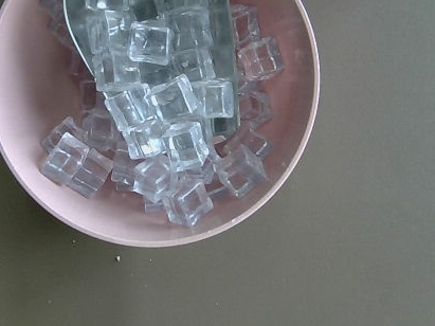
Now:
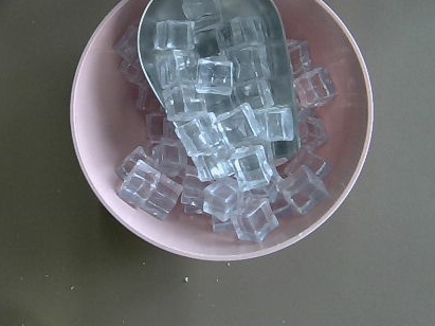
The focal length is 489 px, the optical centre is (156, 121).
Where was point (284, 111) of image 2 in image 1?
[224, 85]
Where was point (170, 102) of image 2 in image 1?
[100, 70]
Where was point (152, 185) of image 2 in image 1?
[78, 162]
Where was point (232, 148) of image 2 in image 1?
[166, 124]
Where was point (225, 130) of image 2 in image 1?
[160, 104]
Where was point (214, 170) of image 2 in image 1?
[145, 148]
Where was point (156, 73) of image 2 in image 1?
[86, 36]
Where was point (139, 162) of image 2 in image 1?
[65, 135]
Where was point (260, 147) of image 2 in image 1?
[197, 124]
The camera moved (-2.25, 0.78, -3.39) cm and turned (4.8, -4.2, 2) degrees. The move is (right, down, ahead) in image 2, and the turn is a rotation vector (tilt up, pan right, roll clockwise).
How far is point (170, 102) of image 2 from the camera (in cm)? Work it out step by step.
Same point in image 1: (100, 70)
Lens distortion: small
Without the rotation = (100, 70) rotated by (-4.8, 4.2, -2) degrees = (135, 113)
Parallax in x = 135 − 170 = -35 px
Pixels from centre = 135 − 156 = -21 px
Depth = (focal length × move right − pixels from centre × move ahead) / parallax = (489 × (-2.25) − (-21) × (-3.39)) / (-35) = (-1100.25 − 71.19) / (-35) = -1171.44 / (-35) = 33.5 cm
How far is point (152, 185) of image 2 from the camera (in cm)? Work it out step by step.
Same point in image 1: (78, 162)
Lens distortion: small
Without the rotation = (78, 162) rotated by (-4.8, 4.2, -2) degrees = (116, 205)
Parallax in x = 116 − 152 = -36 px
Pixels from centre = 116 − 156 = -40 px
Depth = (focal length × move right − pixels from centre × move ahead) / parallax = (489 × (-2.25) − (-40) × (-3.39)) / (-36) = (-1100.25 − 135.6) / (-36) = -1235.85 / (-36) = 34.3 cm
